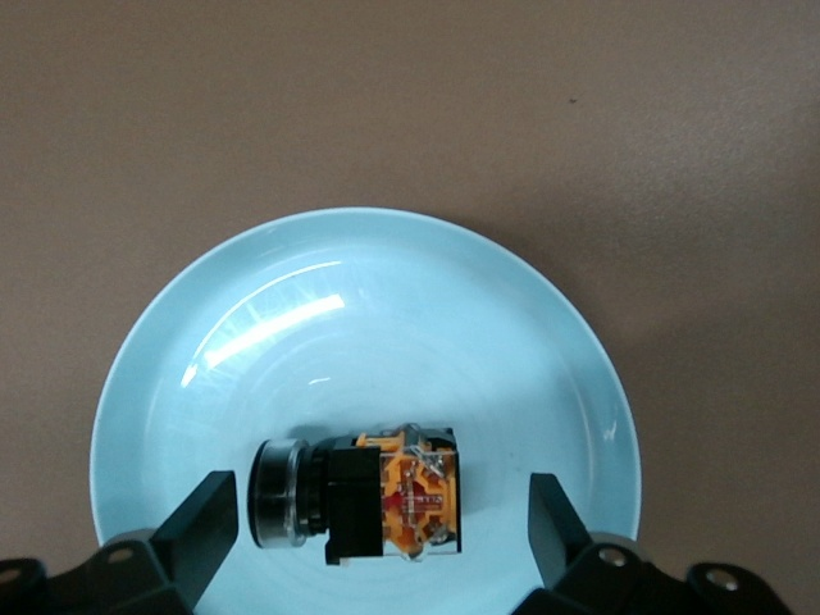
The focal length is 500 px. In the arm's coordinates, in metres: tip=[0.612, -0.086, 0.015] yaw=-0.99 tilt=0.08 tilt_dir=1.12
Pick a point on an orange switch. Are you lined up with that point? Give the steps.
Orange switch: at (359, 495)
Spot straight below the gripper: (382, 500)
Offset right in the picture ≈ -0.006 m
Offset up in the picture ≈ 0.007 m
Picture right, in the arm's axes = (cos(yaw), sin(yaw)) = (cos(-0.99), sin(-0.99)) = (0.549, -0.836)
Picture up, in the arm's axes = (-sin(yaw), cos(yaw)) = (0.836, 0.549)
Move = offset right × picture right + offset up × picture up = -0.006 × (0.549, -0.836) + 0.007 × (0.836, 0.549) = (0.003, 0.009) m
Target = tip + move = (0.612, -0.086) + (0.003, 0.009) = (0.615, -0.077) m
Length of the move = √(0.003² + 0.009²) = 0.009 m
Lined up (within 0.02 m)? 0.009 < 0.02, so yes
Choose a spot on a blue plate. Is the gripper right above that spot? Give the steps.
Blue plate: at (385, 282)
Spot straight below the gripper: (382, 500)
Offset right in the picture ≈ 0.001 m
Offset up in the picture ≈ 0.073 m
Picture right, in the arm's axes = (cos(yaw), sin(yaw)) = (cos(-0.99), sin(-0.99)) = (0.549, -0.836)
Picture up, in the arm's axes = (-sin(yaw), cos(yaw)) = (0.836, 0.549)
Move = offset right × picture right + offset up × picture up = 0.001 × (0.549, -0.836) + 0.073 × (0.836, 0.549) = (0.062, 0.039) m
Target = tip + move = (0.612, -0.086) + (0.062, 0.039) = (0.674, -0.047) m
Length of the move = √(0.062² + 0.039²) = 0.073 m
Lined up (within 0.02 m)? 0.073 ≥ 0.02, so no
